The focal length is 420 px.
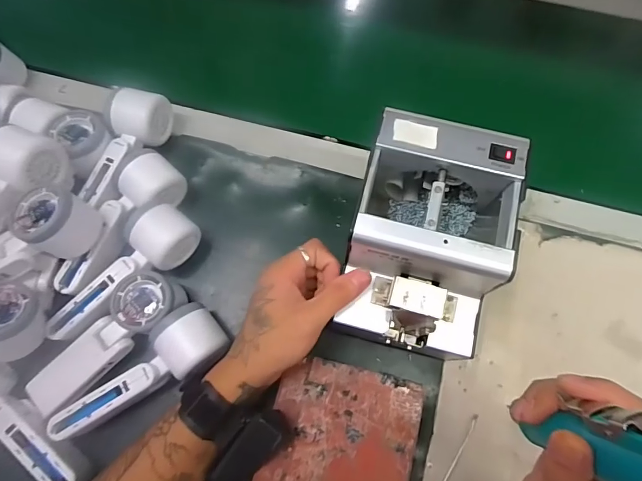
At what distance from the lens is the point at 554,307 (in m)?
0.437

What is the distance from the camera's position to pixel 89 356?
40.4 centimetres

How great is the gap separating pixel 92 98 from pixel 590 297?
0.636m

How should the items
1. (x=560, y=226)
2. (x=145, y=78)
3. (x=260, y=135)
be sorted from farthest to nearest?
1. (x=145, y=78)
2. (x=260, y=135)
3. (x=560, y=226)

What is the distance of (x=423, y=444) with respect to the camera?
0.402 meters

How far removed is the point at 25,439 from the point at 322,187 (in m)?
0.371

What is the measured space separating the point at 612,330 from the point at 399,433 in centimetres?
25.5

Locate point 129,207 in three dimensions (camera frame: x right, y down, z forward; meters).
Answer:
(-0.202, -0.035, 0.448)

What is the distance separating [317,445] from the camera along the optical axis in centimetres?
36.7

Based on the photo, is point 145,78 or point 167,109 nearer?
point 167,109

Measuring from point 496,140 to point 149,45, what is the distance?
3.556 ft

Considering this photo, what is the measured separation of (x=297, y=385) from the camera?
1.260ft

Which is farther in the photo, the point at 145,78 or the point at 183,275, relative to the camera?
the point at 145,78

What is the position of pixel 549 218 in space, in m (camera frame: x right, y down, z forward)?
(0.261, -0.026, 0.472)

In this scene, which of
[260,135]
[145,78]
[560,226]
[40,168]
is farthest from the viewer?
[145,78]

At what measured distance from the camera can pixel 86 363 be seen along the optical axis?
403 millimetres

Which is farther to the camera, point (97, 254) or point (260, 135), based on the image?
point (260, 135)

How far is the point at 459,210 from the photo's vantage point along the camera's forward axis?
0.402 meters

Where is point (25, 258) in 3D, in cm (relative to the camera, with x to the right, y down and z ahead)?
(-27.4, 1.6, 39.5)

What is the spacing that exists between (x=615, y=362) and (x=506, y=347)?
0.110m

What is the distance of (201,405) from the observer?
341 mm

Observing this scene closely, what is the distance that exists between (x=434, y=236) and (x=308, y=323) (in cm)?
12.4

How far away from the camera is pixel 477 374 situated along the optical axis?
0.420 m
